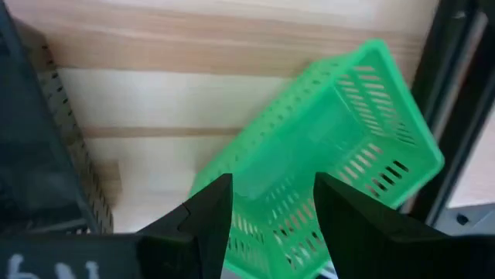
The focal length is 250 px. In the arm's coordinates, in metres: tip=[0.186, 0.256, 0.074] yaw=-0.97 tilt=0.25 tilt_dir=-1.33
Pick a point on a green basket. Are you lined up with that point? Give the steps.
Green basket: pixel (341, 127)
Where the gripper would land: (252, 144)
Offset right in the image ≈ 0.097 m
Offset up in the image ≈ -0.021 m (measured in the arm's xy plane; from this camera angle, the point appears above the landing spot)
Image right, in the arm's axes = (cos(yaw), sin(yaw)) = (cos(-0.97), sin(-0.97)) = (0.565, -0.825)
Image up, in the arm's axes = (-sin(yaw), cos(yaw)) = (0.825, 0.565)
Move = offset right · image right + offset up · image up = 0.097 · (0.565, -0.825) + (-0.021) · (0.825, 0.565) = (0.037, -0.092) m
Goal = tip + move = (0.186, 0.256) + (0.037, -0.092) = (0.223, 0.164) m
Length of the move = √(0.037² + (-0.092)²) = 0.099 m
Lined up (within 0.02 m)? 0.099 ≥ 0.02, so no
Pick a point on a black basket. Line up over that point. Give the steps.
Black basket: pixel (52, 198)
Where the gripper would land: (252, 144)
Offset right in the image ≈ -0.133 m
Offset up in the image ≈ -0.048 m
Image right, in the arm's axes = (cos(yaw), sin(yaw)) = (cos(-0.97), sin(-0.97)) = (0.565, -0.825)
Image up, in the arm's axes = (-sin(yaw), cos(yaw)) = (0.825, 0.565)
Move = offset right · image right + offset up · image up = -0.133 · (0.565, -0.825) + (-0.048) · (0.825, 0.565) = (-0.115, 0.083) m
Goal = tip + move = (0.186, 0.256) + (-0.115, 0.083) = (0.071, 0.339) m
Length of the move = √((-0.115)² + 0.083²) = 0.142 m
Lined up already (within 0.02 m)? 0.142 ≥ 0.02, so no
